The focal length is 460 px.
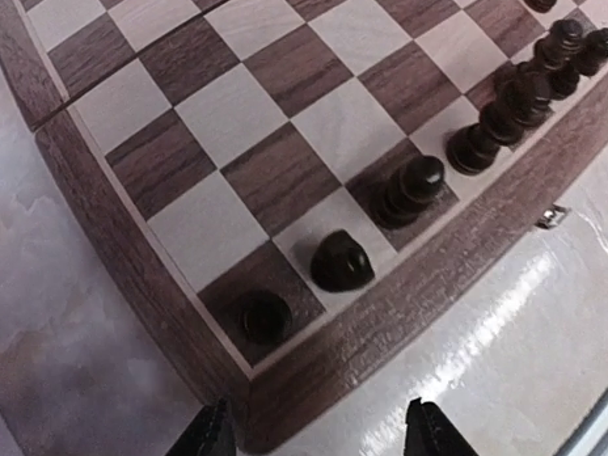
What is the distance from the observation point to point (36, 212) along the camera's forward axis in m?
0.175

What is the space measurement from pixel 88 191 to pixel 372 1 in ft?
0.436

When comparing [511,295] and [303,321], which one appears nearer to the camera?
[303,321]

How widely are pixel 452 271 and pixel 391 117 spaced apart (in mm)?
60

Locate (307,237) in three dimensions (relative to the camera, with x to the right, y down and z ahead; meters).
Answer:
(0.001, 0.003, 0.154)

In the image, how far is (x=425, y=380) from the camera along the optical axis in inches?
6.72

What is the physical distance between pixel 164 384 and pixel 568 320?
0.169 m

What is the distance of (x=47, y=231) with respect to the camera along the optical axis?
0.571ft

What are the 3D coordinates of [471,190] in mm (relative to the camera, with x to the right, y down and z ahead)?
(60, -13, 160)

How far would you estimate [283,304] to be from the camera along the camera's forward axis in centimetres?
14.8

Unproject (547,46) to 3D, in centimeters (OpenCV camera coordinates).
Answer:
(8.2, -6.0, 13.3)

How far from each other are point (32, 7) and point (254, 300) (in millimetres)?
161

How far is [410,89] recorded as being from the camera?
16.6cm

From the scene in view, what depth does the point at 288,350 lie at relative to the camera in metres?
0.147

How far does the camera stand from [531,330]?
6.92 inches

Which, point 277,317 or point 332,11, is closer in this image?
point 277,317

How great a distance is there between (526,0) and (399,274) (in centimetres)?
13.9

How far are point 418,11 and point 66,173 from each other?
0.153 meters

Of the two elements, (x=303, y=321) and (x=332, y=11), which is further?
(x=332, y=11)

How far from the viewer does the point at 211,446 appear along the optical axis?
8.2 cm

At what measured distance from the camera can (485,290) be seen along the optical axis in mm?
178
